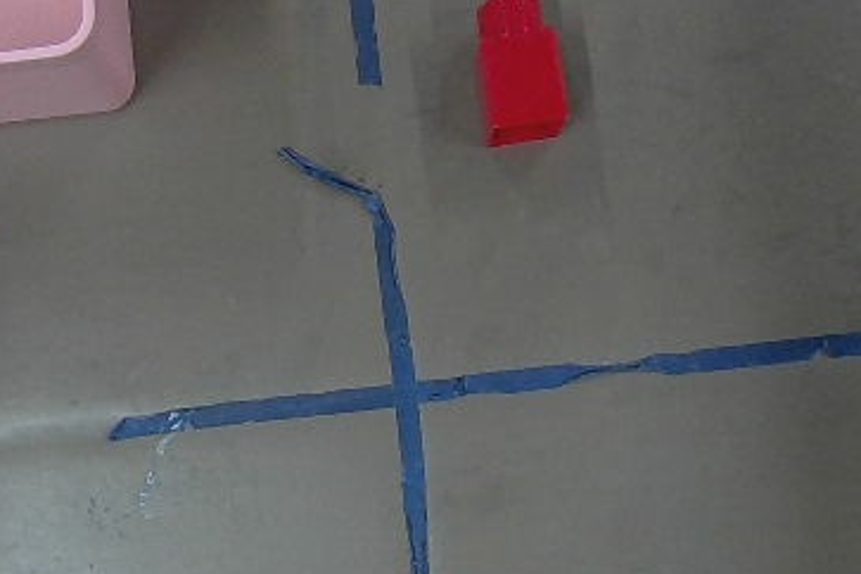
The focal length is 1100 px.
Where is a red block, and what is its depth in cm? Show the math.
Location: (523, 72)
Endpoints: (476, 72), (563, 60)
Span in the image = sqrt((563 - 476)^2 + (72 - 60)^2) = 88 px
True span: about 3.5 cm
Depth = focal length * true span / span in the image = 1100 * 3.5 / 88 = 43.8 cm
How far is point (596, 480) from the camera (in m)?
0.48
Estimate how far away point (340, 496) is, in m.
0.48
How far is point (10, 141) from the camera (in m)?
0.49
